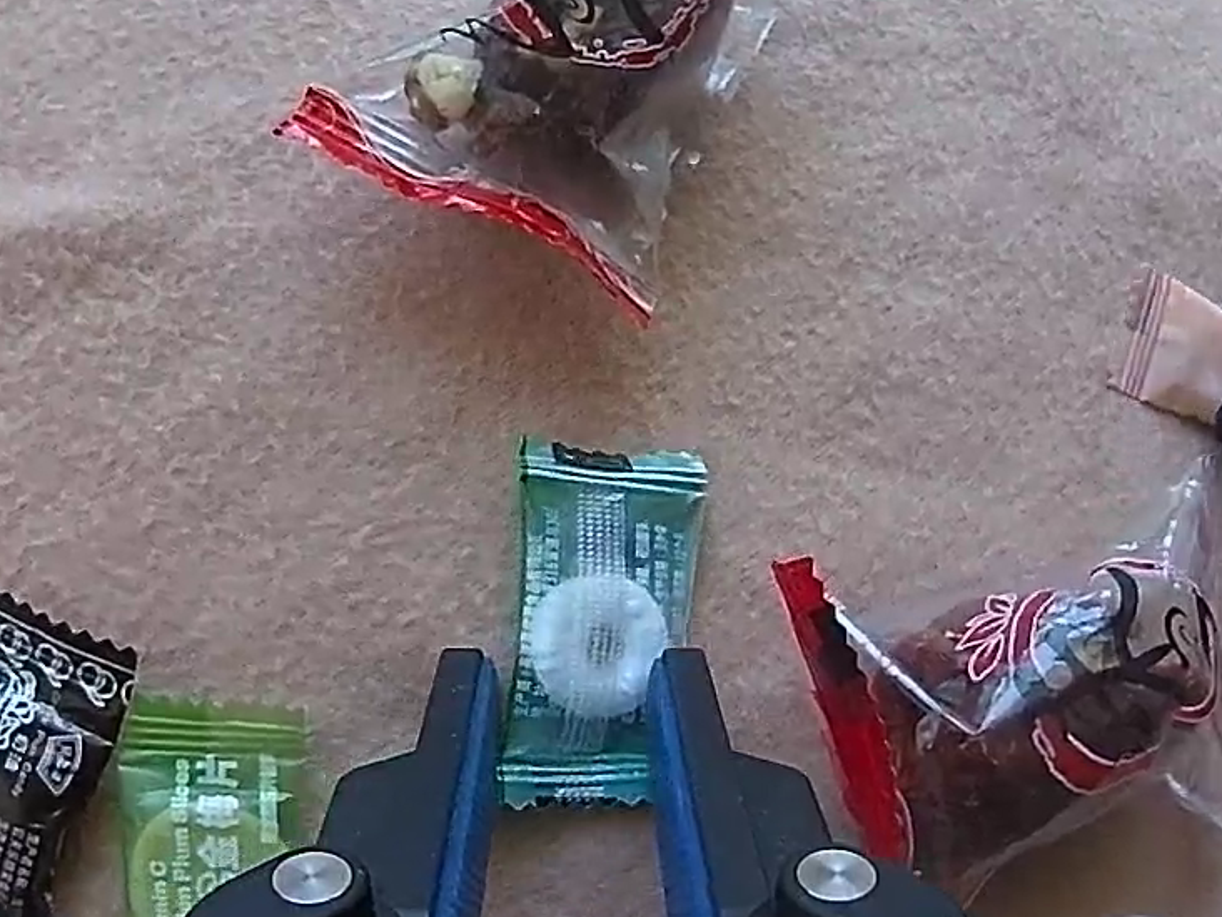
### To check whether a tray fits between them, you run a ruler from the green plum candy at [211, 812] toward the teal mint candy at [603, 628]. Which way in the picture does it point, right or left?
Right

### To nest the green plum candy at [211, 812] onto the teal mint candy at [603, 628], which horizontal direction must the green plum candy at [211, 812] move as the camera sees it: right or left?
Right

